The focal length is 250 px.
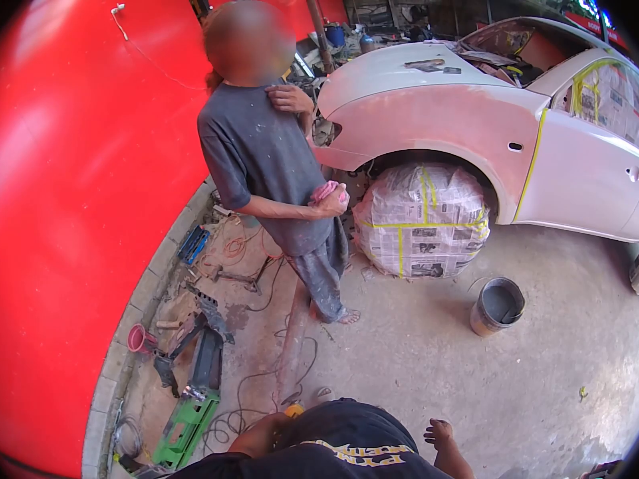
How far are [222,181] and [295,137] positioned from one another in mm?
280

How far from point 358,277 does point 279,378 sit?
90.5cm

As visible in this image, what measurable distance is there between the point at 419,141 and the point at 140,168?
88.41 inches

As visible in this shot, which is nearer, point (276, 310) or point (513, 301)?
point (513, 301)

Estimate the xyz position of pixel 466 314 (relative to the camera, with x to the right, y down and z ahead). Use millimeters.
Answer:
(979, 482, 1349)

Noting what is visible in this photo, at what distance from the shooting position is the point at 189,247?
7.883 ft

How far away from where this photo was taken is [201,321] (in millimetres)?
1512

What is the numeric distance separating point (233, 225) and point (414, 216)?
1.90m

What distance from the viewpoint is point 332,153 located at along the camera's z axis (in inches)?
45.20

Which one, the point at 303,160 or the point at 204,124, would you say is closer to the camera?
the point at 204,124

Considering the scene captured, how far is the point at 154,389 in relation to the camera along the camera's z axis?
1.45 metres

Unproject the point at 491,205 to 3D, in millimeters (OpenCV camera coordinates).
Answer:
(1027, -216, 1182)

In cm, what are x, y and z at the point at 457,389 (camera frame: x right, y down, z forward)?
(83.7, 88.2, 107.6)

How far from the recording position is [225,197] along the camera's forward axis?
0.70 meters

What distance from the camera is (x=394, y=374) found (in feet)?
4.19

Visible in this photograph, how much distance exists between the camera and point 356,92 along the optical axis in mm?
985

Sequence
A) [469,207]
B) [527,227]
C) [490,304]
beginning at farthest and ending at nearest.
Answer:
[527,227]
[490,304]
[469,207]

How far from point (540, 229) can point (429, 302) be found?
1202 mm

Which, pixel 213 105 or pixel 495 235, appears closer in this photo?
pixel 213 105

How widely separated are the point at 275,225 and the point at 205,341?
3.926ft

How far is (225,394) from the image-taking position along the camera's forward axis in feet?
4.49

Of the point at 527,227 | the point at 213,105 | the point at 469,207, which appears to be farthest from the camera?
the point at 527,227

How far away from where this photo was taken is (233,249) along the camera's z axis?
2291mm
